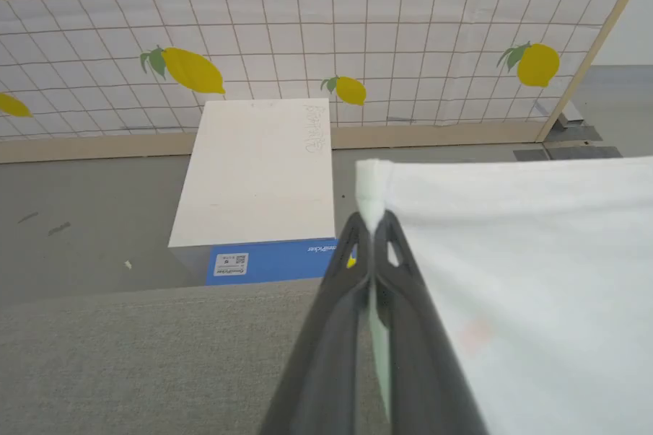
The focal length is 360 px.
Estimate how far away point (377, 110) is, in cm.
68.7
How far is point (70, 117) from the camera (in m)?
0.64
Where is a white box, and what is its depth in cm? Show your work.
Position in the image: (259, 192)
Edges: (182, 189), (332, 183)
Apparent span = sqrt((332 - 182)**2 + (189 - 183)**2) = 150 px
Real span ~ 22.3 cm
Distance = focal length * real span / apparent span = 360 * 22.3 / 150 = 53.5 cm
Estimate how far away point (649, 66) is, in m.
0.88
